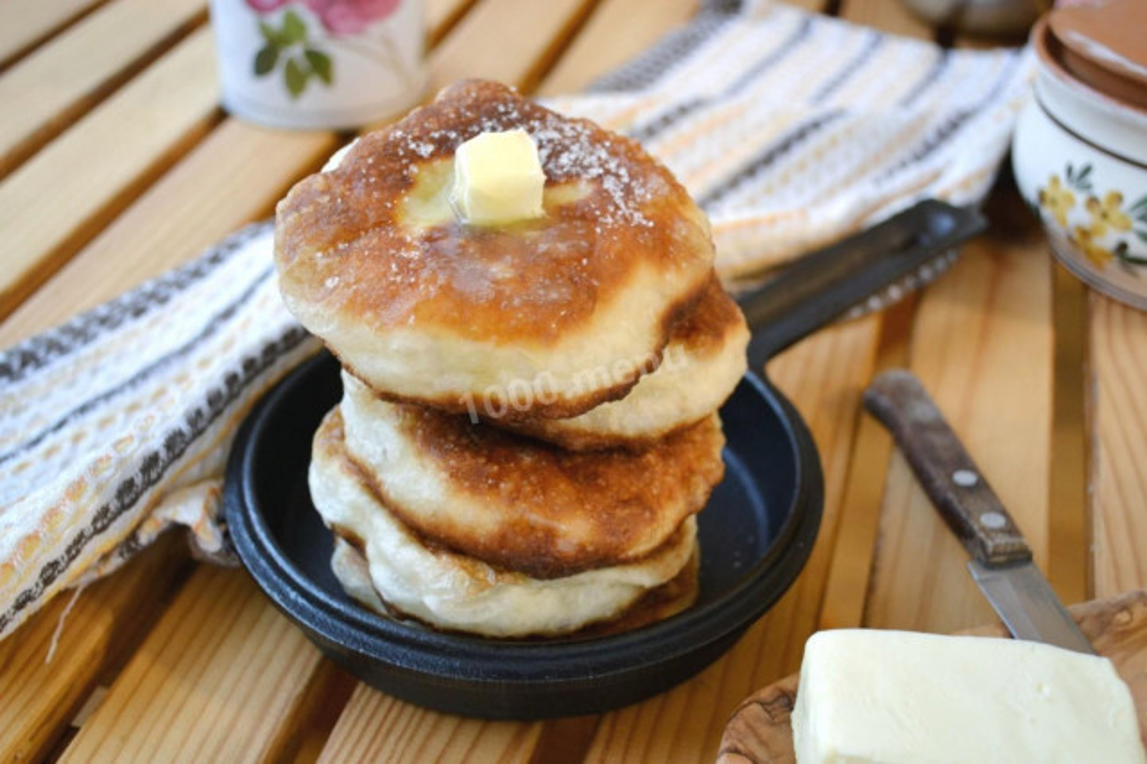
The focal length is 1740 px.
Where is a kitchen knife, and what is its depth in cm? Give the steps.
Position in the image: (972, 513)
Endpoints: (882, 373), (1076, 650)
Size in pixels = sqrt((1076 - 882)^2 + (650 - 373)^2) = 338 px
Real size: about 9.6 cm
Distance = focal length * real size / size in pixels = 1740 * 9.6 / 338 = 49.4 cm
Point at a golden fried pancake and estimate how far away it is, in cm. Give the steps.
Position in the image: (502, 278)
Endpoints: (276, 253), (707, 275)
Size in pixels = sqrt((707 - 276)^2 + (275 - 253)^2) = 432 px
Real size: about 10.3 cm
Distance = focal length * real size / size in pixels = 1740 * 10.3 / 432 = 41.5 cm
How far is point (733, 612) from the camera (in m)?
0.43
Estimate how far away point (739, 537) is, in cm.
50.5
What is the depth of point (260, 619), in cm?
47.5
